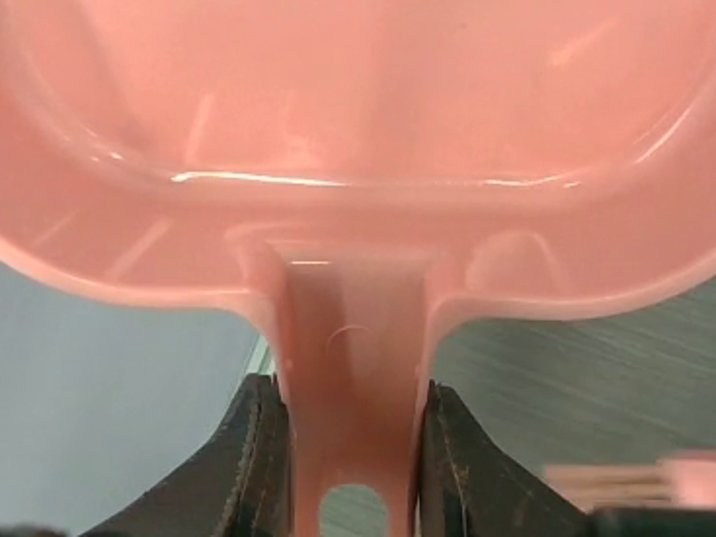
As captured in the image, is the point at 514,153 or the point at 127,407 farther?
the point at 127,407

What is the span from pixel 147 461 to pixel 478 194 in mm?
415

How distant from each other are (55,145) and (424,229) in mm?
67

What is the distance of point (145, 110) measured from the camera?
136 millimetres

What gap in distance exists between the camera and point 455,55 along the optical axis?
125 mm

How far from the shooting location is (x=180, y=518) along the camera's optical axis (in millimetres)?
82

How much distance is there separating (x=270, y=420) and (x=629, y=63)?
0.264 feet

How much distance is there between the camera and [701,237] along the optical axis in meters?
0.111

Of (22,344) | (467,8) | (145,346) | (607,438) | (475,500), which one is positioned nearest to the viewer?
(475,500)

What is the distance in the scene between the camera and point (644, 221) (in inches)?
4.75

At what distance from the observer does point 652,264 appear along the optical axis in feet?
0.373

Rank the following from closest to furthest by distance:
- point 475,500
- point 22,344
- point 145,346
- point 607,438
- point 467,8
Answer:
point 475,500
point 467,8
point 22,344
point 607,438
point 145,346

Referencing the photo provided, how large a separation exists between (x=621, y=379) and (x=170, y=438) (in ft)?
0.945

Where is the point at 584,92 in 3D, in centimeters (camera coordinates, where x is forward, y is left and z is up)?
(12.5, -3.7, 2.9)

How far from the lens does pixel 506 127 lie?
13.0 cm

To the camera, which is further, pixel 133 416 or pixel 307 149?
pixel 133 416

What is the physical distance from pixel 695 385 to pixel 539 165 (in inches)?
12.78

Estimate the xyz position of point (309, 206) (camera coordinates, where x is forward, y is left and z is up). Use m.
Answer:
(0.136, 0.009, 0.011)

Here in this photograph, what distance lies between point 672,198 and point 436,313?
42mm

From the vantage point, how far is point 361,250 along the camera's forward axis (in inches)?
4.90

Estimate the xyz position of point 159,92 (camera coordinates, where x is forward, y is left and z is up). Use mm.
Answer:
(134, 34, 30)

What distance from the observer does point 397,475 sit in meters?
0.135

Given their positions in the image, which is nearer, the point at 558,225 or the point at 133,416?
the point at 558,225
